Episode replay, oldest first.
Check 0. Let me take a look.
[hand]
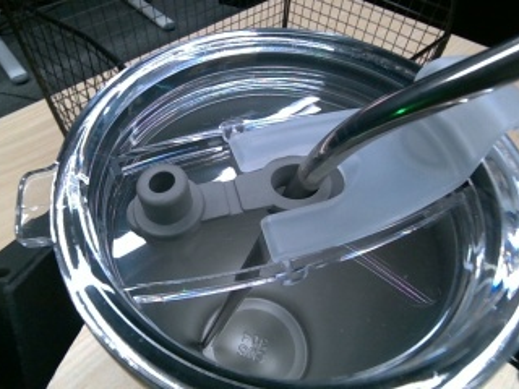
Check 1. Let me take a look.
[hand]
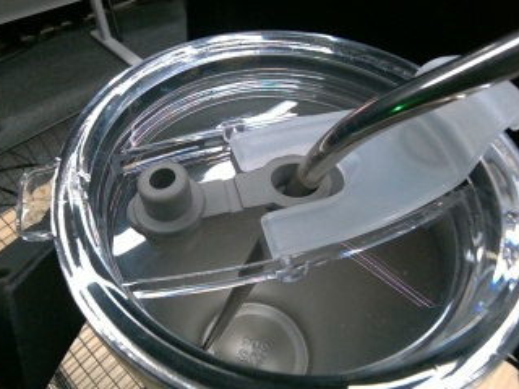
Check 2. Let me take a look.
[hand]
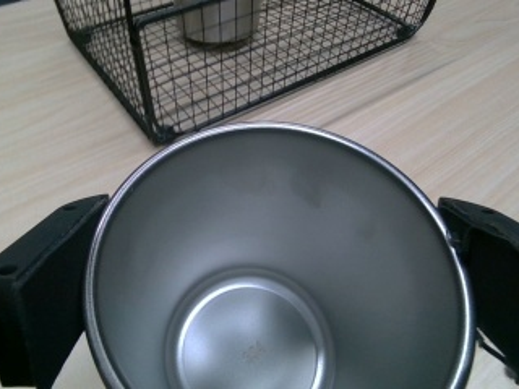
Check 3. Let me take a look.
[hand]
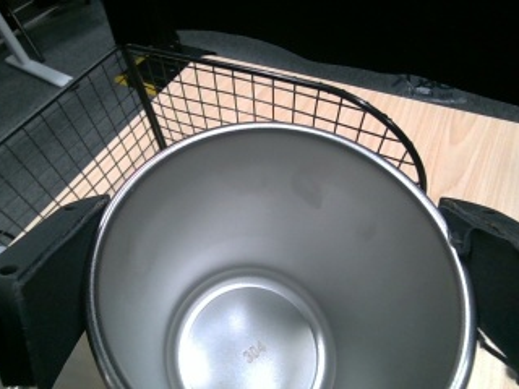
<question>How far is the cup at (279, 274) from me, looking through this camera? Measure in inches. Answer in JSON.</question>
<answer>{"result_in": 4.8}</answer>
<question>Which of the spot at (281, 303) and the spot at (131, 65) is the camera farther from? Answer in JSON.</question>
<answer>{"result": "spot at (131, 65)"}</answer>
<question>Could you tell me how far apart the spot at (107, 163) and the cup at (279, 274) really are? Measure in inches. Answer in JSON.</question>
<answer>{"result_in": 13.2}</answer>
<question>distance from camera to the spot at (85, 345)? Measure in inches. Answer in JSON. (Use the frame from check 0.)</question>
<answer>{"result_in": 9.5}</answer>
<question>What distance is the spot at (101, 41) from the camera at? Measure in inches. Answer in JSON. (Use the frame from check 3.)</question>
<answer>{"result_in": 73.6}</answer>
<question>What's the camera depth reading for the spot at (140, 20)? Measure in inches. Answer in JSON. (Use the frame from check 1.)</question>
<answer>{"result_in": 88.2}</answer>
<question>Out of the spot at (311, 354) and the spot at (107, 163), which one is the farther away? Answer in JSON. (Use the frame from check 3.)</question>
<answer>{"result": "spot at (107, 163)"}</answer>
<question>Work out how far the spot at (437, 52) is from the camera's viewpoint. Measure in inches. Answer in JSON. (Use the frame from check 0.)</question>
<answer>{"result_in": 14.4}</answer>
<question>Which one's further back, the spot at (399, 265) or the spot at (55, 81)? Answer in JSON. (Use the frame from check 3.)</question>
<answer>{"result": "spot at (55, 81)"}</answer>
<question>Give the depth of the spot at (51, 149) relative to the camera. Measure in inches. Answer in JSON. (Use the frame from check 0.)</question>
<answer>{"result_in": 14.1}</answer>
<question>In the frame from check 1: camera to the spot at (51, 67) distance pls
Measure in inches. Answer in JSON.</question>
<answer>{"result_in": 71.7}</answer>
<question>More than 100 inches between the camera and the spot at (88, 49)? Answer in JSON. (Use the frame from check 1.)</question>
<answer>{"result": false}</answer>
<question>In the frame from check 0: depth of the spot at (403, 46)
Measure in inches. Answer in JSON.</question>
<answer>{"result_in": 21.1}</answer>
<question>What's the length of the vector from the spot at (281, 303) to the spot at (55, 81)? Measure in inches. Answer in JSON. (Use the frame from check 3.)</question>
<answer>{"result_in": 73.1}</answer>
